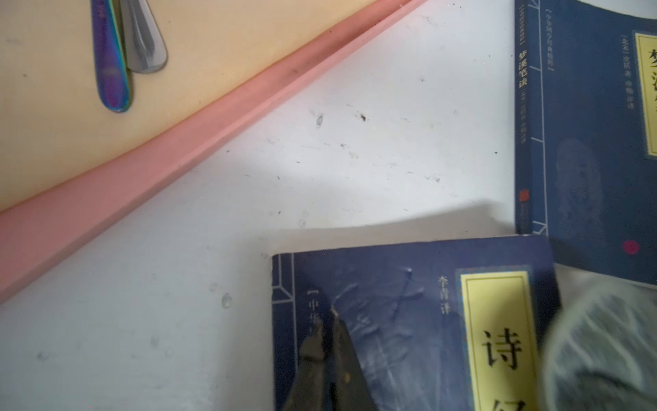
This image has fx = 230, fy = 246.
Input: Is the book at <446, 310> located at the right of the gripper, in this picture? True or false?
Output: True.
